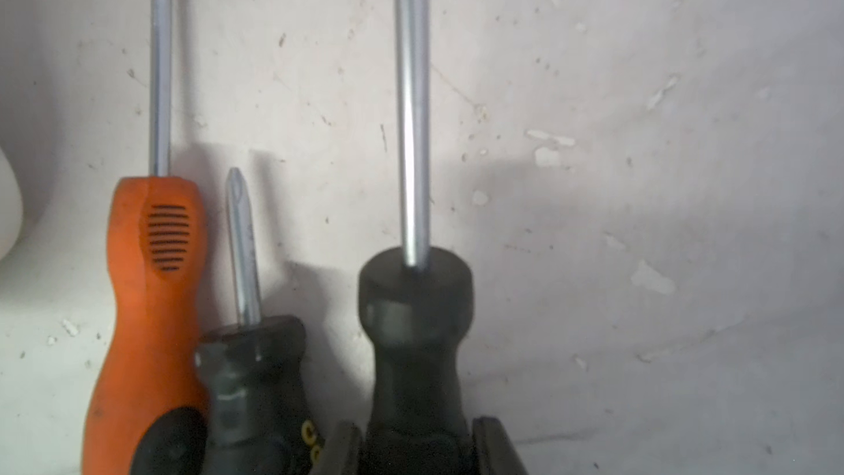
Input: Can you confirm the jaws are lined up with the screwdriver near column 145, row 417 to within 3.3 centimeters?
[A] No
[B] Yes
Output: [A] No
